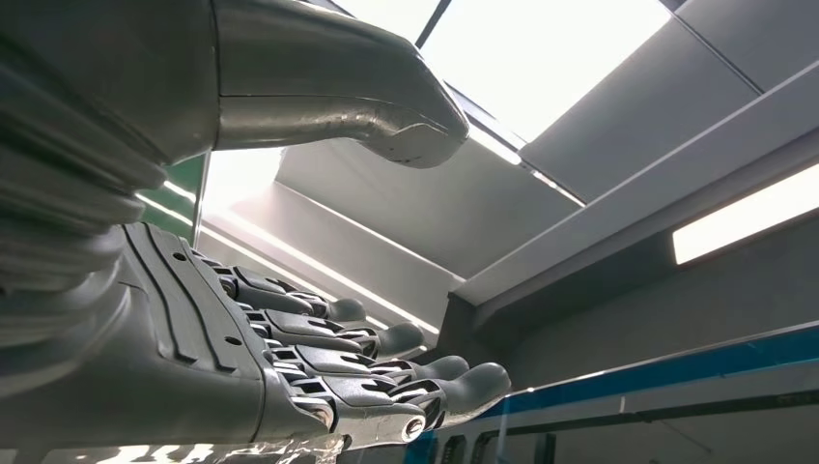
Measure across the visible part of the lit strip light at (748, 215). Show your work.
Physical size ~ 14.7 cm
Edges: (741, 199), (756, 232)
Apparent size = sqrt((756 - 741)**2 + (232 - 199)**2) = 36 px
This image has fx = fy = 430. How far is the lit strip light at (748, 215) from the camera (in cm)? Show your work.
Depth = focal length * physical size / apparent size = 430 * 14.7 / 36 = 175.6 cm
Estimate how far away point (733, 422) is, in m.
2.282
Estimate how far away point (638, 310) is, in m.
3.321
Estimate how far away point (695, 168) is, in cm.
267.5
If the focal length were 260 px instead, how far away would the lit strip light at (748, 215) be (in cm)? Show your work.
Depth = focal length * physical size / apparent size = 260 * 14.7 / 36 = 106.2 cm
